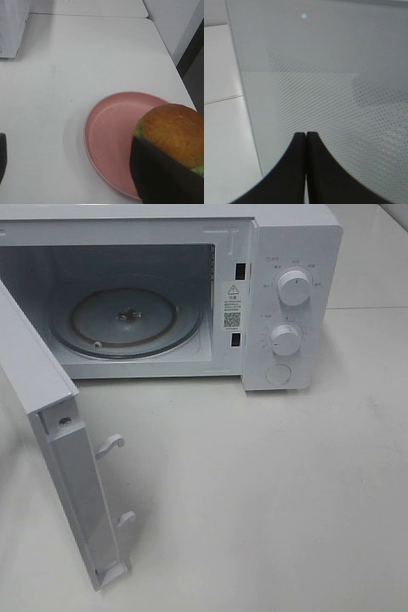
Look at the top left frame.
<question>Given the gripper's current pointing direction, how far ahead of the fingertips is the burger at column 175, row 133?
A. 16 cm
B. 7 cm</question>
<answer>A. 16 cm</answer>
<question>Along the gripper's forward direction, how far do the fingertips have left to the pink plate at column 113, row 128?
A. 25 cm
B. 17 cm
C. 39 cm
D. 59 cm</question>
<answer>A. 25 cm</answer>
